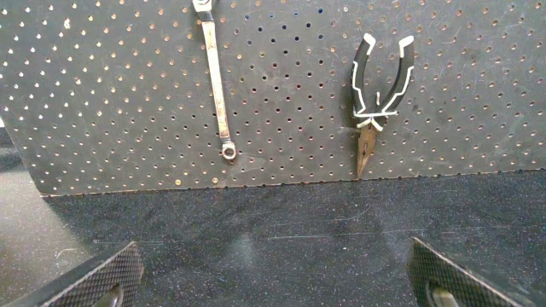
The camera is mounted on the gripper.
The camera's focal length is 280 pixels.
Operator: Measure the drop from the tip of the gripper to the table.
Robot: 5.9 in
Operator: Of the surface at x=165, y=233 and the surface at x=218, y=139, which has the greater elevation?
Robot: The surface at x=218, y=139
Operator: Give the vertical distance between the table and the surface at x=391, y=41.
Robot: 6.8 in
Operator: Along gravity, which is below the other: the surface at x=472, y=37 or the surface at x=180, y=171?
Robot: The surface at x=180, y=171
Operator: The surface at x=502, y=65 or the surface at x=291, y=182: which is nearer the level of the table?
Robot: The surface at x=291, y=182
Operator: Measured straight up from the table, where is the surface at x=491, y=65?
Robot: 5.5 in
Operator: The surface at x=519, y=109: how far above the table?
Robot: 3.4 in
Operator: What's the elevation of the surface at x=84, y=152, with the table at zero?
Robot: 2.6 in
